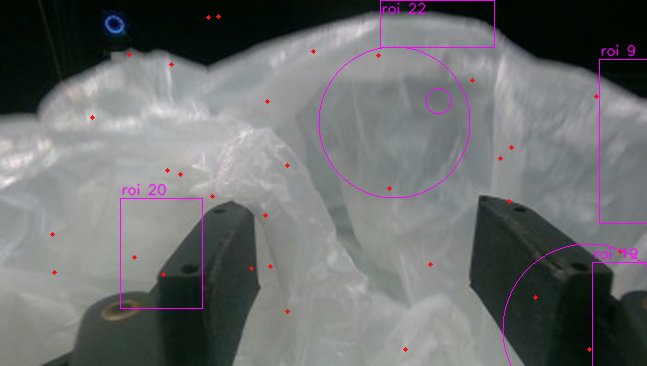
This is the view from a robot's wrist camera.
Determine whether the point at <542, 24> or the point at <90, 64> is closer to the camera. The point at <542, 24>
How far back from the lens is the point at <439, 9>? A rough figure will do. Approximately 1099 millimetres
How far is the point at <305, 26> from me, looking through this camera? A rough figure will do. Approximately 1204 millimetres
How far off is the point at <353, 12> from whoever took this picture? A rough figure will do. Approximately 1155 millimetres
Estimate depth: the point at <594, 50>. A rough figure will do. Approximately 1051 millimetres
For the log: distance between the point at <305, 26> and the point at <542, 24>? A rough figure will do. Approximately 624 millimetres
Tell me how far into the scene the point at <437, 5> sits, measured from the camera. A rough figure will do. Approximately 1098 millimetres
